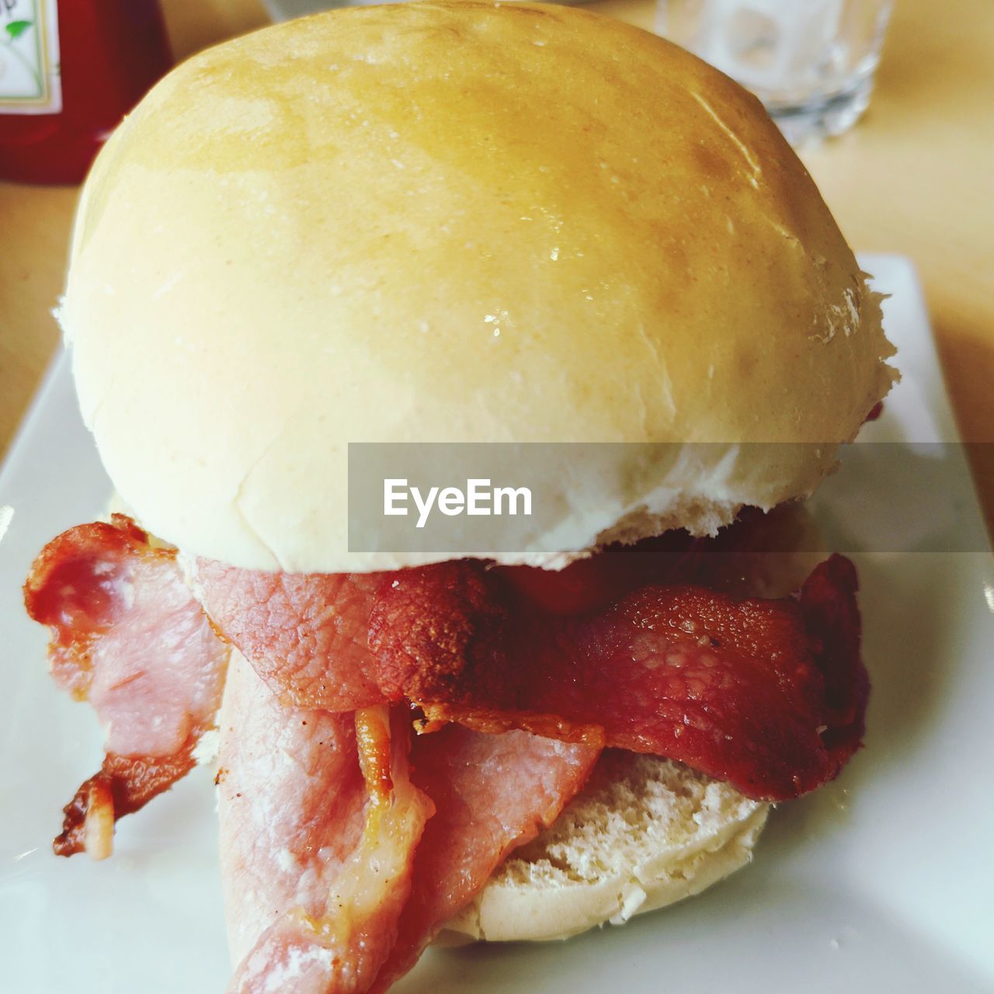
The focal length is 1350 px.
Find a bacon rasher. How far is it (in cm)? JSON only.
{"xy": [575, 665], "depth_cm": 19.7}
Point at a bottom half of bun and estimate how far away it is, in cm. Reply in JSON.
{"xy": [616, 852], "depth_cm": 19.8}
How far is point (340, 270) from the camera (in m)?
0.169
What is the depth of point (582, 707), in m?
0.196
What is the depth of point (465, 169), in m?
0.175
